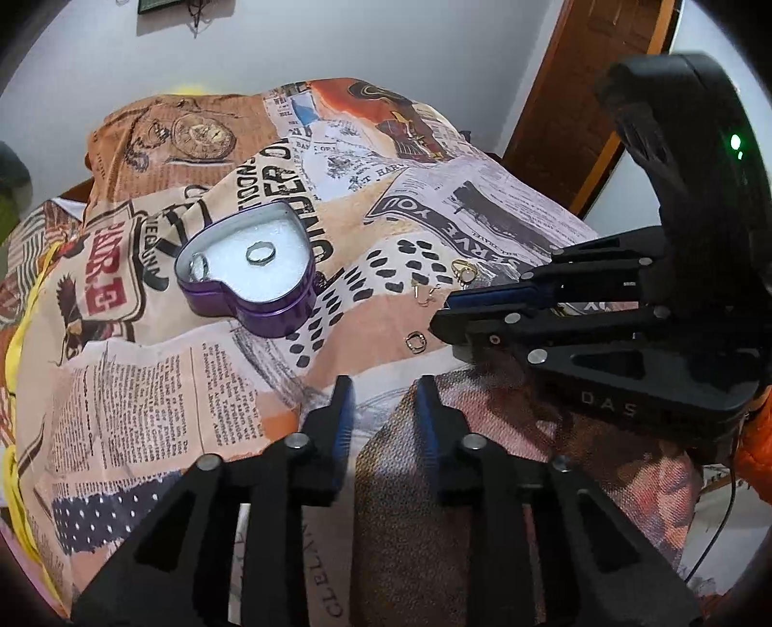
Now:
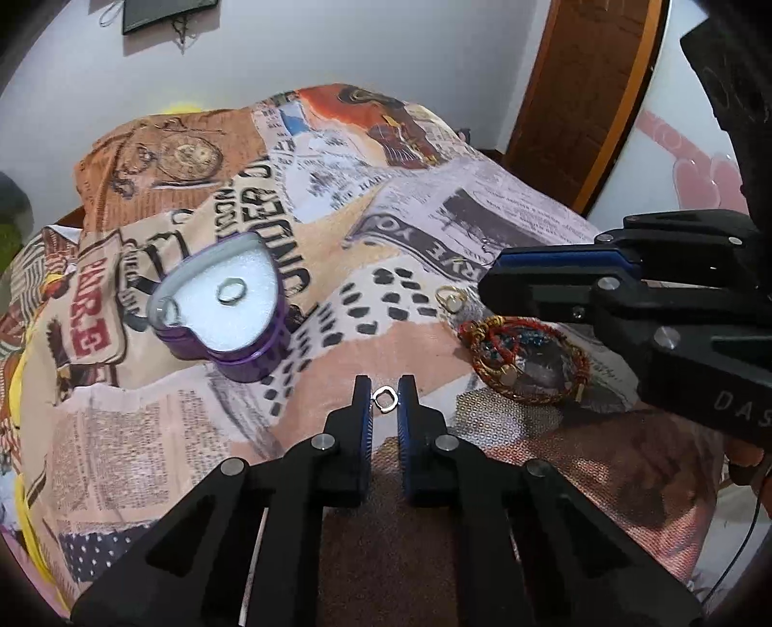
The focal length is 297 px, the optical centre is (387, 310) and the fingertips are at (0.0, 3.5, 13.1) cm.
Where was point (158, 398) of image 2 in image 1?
[180, 351]
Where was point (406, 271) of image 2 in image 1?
[426, 243]
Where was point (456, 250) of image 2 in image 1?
[466, 232]
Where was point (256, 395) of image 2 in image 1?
[282, 349]
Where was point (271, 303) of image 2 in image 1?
[301, 265]
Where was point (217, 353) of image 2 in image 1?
[250, 304]
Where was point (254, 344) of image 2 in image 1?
[285, 299]
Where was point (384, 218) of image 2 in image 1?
[404, 199]
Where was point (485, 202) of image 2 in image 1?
[489, 196]
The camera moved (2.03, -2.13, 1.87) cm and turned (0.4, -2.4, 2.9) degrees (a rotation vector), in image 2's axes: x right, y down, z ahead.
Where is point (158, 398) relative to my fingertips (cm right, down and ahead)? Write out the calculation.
Same point in image 1: (180, 351)
Lens distortion: too large to triangulate
Estimated depth: about 13.9 cm
Right of the camera: about -14.3 cm
Down from the camera: about 5.5 cm
From the fingertips = (right, down, depth) - fingertips = (-14.3, 5.5, 13.9) - (0.0, 3.5, 13.1) = (-14.3, 2.0, 0.8) cm
Between the fingers? no
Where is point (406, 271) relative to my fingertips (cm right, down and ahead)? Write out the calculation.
Same point in image 1: (426, 243)
Lens distortion: small
Corrected for the turn = (426, 243) rotated by (-0.4, 2.4, -2.9) degrees = (435, 243)
Disparity in x = 435 - 406 = 29 px
Pixels from centre = 435 - 387 = 48 px
Depth = (focal length * move right - pixels from centre * move ahead) / disparity = (297 * 2.03 - 48 * 1.87) / 29 = (602.91 - 89.76) / 29 = 513.15 / 29 = 17.7 cm
Right of the camera = (x - centre x) * depth / focal length = (406 - 387) * 17.7 / 297 = 1.1 cm
Down from the camera = (y - centre y) * depth / focal length = (271 - 310) * 17.7 / 297 = -2.3 cm
From the fingertips = (right, down, depth) - fingertips = (1.1, -2.3, 17.7) - (0.0, 3.5, 13.1) = (1.1, -5.8, 4.6) cm
Between the fingers? no
